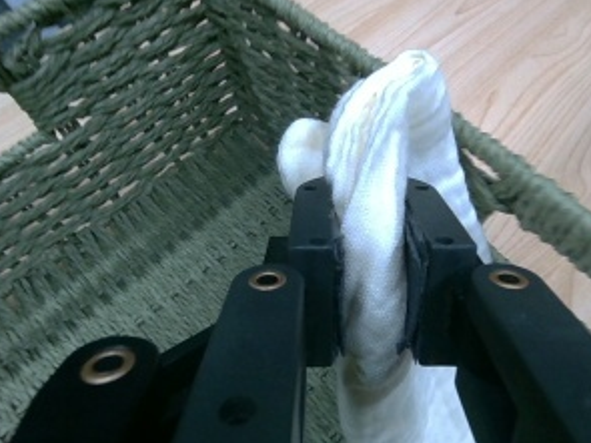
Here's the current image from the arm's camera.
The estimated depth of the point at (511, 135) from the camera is 25.6 centimetres.
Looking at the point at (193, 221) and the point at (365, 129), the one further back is the point at (193, 221).
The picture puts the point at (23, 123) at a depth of 28.0 centimetres.
